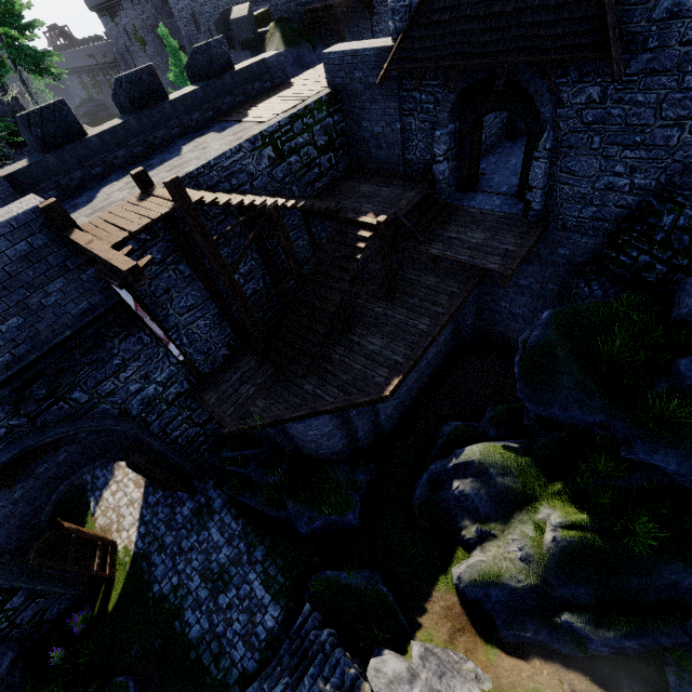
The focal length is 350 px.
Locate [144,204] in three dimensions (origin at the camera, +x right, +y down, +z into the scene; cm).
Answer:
(-484, -338, 830)

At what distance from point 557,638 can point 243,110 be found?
18.7 m

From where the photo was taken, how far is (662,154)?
837 cm

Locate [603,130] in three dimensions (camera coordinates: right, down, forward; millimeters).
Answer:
(6516, -5450, 8742)

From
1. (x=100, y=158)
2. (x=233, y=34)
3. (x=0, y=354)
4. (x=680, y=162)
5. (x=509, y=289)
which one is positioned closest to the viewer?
(x=0, y=354)

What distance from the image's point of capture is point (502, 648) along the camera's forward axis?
9156 millimetres

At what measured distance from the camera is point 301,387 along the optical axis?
11594 millimetres

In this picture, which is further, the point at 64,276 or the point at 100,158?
the point at 100,158

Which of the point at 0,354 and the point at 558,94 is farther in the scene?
the point at 558,94

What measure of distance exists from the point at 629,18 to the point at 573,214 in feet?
14.6

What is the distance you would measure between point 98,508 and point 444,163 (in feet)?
63.2

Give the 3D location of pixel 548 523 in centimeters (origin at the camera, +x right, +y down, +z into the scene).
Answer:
(504, 443, 861)

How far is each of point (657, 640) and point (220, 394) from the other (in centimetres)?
1302

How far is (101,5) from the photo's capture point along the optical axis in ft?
154

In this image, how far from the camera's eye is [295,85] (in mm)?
13703

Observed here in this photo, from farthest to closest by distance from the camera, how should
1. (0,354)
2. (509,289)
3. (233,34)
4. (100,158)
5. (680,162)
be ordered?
(233,34)
(509,289)
(100,158)
(680,162)
(0,354)

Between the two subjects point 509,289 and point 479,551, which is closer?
point 479,551

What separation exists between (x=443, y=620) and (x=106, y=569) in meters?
11.8

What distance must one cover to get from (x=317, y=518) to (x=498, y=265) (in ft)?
32.2

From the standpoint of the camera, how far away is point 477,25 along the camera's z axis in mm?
8594

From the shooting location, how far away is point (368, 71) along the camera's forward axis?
11359mm

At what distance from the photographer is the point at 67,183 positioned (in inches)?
411

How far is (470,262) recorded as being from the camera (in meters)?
10.4
